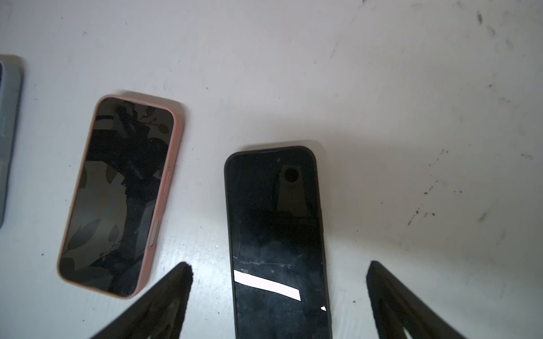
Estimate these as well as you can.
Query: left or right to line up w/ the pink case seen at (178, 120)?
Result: Left
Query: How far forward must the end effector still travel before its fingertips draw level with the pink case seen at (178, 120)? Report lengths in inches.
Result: Roughly 3.8 inches
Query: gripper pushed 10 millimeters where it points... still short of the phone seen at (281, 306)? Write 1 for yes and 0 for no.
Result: 1
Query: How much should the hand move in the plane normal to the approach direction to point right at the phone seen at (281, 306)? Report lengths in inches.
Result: Right by 0.2 inches, down by 2.9 inches
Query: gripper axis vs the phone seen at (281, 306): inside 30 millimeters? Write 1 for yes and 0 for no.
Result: 0
